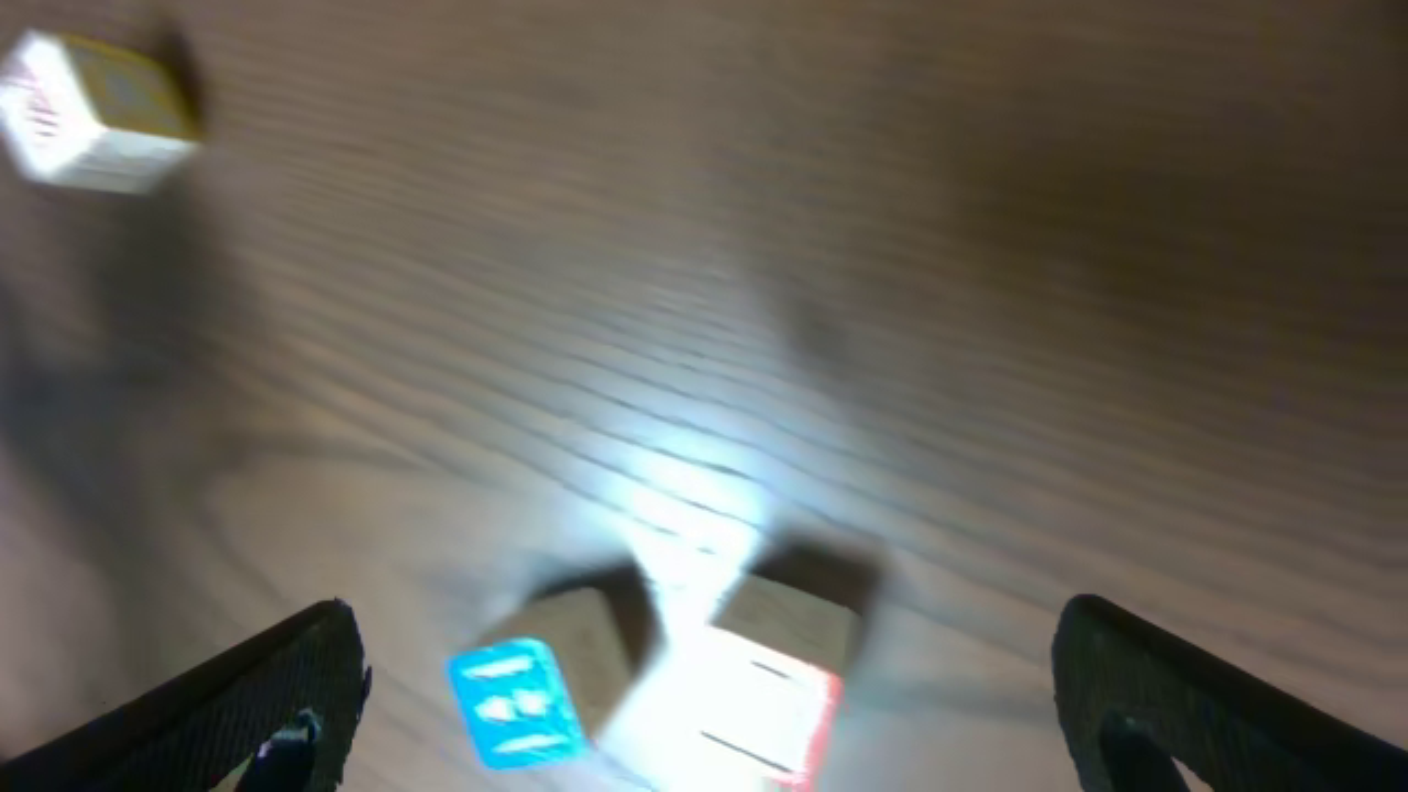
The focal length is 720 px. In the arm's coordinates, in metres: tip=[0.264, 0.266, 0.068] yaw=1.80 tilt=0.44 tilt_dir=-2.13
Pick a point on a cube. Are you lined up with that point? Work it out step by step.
Cube: pixel (95, 117)
Going straight down, the gripper lands at: (806, 500)
Error right in the picture ≈ -0.190 m
Error up in the picture ≈ 0.096 m
Picture right, in the arm's axes = (cos(yaw), sin(yaw)) = (cos(1.80), sin(1.80)) = (-0.227, 0.974)
Picture up, in the arm's axes = (-sin(yaw), cos(yaw)) = (-0.974, -0.227)
Move = error right · picture right + error up · picture up = -0.190 · (-0.227, 0.974) + 0.096 · (-0.974, -0.227) = (-0.050, -0.207) m
Target = tip + move = (0.264, 0.266) + (-0.050, -0.207) = (0.214, 0.059) m
Distance to move = √((-0.050)² + (-0.207)²) = 0.213 m
Lined up (within 0.02 m)? 0.213 ≥ 0.02, so no
